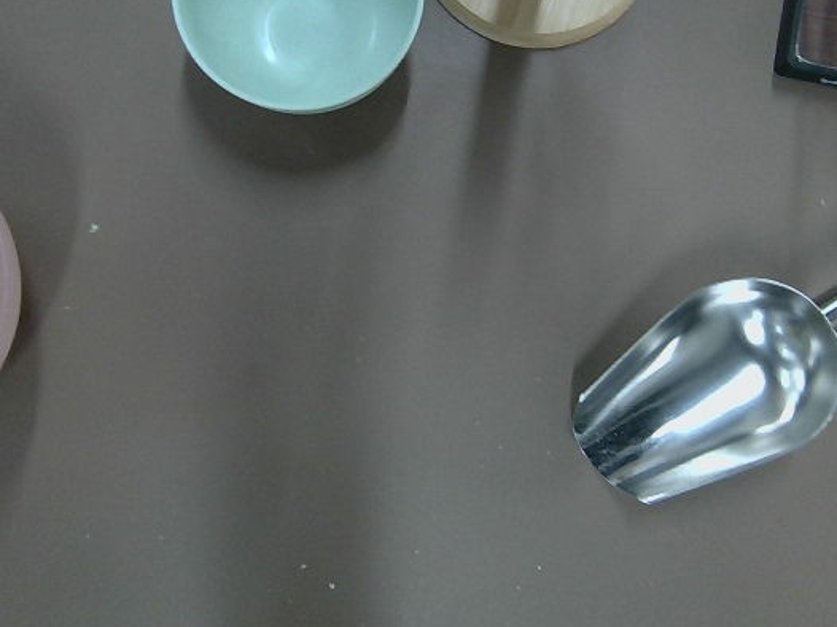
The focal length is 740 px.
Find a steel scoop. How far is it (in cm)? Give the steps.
Location: (735, 381)
Edge pixels: (739, 280), (801, 445)
Apparent span = sqrt((801 - 739)^2 + (445 - 280)^2) = 176 px
Real span ≈ 9.4 cm
Depth = focal length * real span / apparent span = 740 * 9.4 / 176 = 39.5 cm
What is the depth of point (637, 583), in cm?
42.1
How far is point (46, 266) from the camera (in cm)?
43.1
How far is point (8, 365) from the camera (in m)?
0.424
